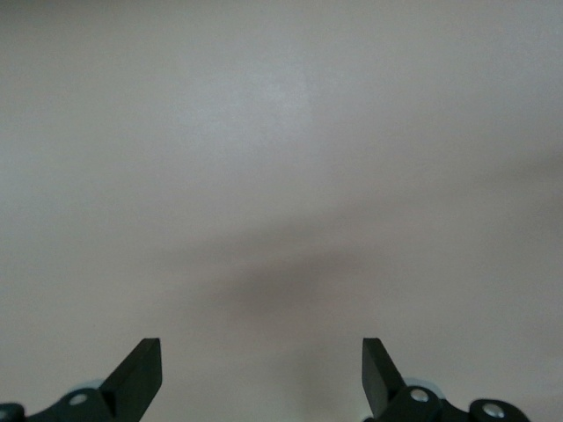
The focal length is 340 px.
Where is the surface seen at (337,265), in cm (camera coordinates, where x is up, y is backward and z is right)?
(-8.8, -59.8, 9.3)

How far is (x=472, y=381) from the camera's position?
0.647 m

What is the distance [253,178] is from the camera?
1.858 ft

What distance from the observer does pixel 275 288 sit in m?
0.600

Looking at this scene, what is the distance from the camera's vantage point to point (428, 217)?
59.0 cm

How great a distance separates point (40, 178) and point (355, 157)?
0.518m

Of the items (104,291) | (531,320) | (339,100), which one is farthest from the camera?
(531,320)

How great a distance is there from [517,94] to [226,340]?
653 millimetres

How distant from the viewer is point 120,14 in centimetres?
51.6

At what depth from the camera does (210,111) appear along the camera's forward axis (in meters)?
0.546

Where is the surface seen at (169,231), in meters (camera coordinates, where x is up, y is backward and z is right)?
(-0.028, -0.576, -0.194)

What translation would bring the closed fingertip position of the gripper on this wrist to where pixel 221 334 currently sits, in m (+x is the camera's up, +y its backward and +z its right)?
(-0.153, -0.447, -0.103)

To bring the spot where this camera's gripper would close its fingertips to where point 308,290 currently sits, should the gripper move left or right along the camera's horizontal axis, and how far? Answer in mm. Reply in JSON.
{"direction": "right", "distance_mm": 53}

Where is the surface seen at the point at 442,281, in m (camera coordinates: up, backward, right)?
(-0.121, -0.611, 0.286)

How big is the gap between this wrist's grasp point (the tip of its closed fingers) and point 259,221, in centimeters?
41.9

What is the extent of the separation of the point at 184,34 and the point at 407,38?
0.352 metres

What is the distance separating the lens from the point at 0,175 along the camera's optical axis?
54.9 cm

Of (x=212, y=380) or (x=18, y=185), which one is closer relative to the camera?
(x=18, y=185)

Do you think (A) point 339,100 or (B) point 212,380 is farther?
(B) point 212,380

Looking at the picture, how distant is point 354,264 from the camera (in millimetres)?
599

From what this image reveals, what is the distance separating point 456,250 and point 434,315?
0.415 feet

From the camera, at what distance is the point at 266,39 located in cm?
53.1

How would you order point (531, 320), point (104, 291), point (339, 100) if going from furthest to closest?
point (531, 320) → point (104, 291) → point (339, 100)

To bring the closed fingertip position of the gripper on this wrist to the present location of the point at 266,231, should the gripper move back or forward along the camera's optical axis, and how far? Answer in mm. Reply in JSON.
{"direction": "forward", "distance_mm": 418}

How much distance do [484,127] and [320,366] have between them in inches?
20.04

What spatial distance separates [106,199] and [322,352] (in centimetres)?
46.4

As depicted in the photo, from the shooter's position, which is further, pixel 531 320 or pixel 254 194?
pixel 531 320
